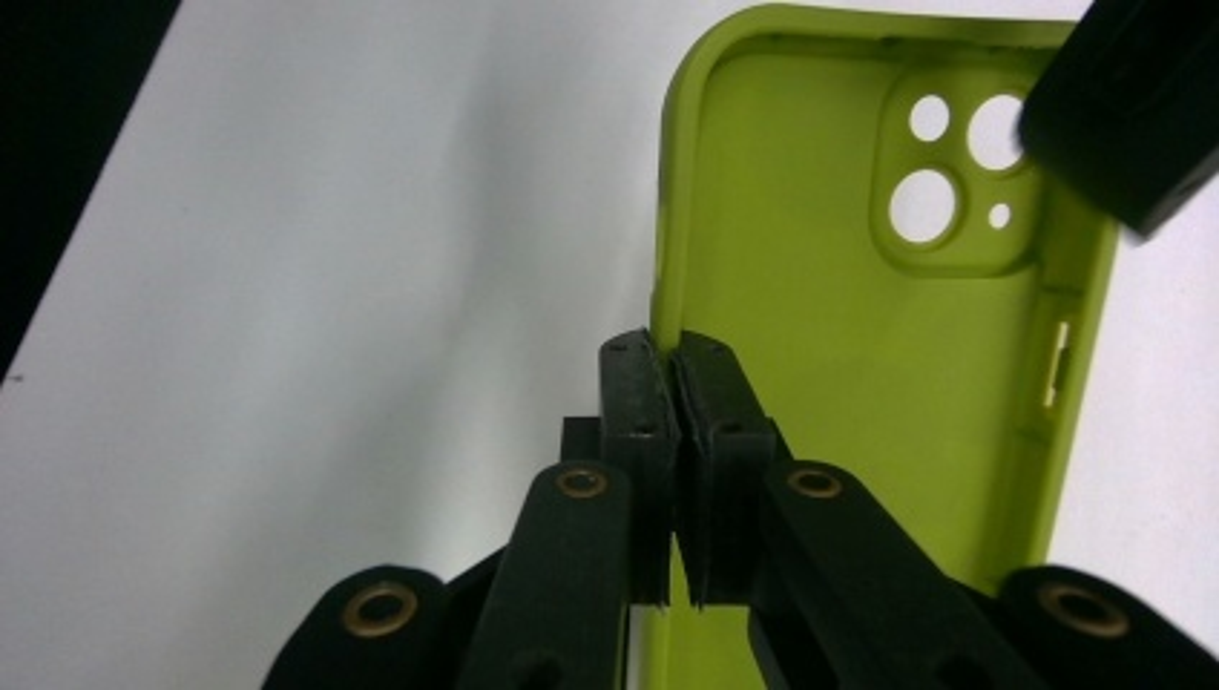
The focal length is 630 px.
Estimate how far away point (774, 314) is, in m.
0.102
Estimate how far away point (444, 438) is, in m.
0.151
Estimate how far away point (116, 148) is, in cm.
12.8
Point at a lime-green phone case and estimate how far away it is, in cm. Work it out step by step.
Location: (912, 340)
Edge pixels: (657, 283), (1099, 310)
Size in pixels = sqrt((1099 - 657)^2 + (310 - 283)^2) = 443 px
Actual size: about 6.9 cm
Depth = focal length * actual size / size in pixels = 630 * 6.9 / 443 = 9.8 cm
